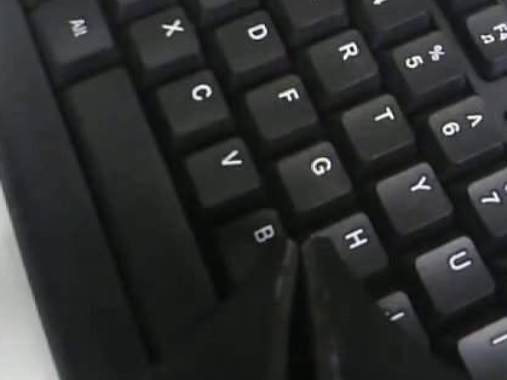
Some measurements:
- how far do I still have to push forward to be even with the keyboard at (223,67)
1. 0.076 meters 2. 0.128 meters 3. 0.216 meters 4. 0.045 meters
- 4
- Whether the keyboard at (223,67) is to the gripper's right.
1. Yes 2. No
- 2
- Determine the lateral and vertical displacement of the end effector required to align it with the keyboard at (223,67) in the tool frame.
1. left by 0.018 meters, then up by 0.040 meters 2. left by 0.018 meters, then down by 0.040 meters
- 1
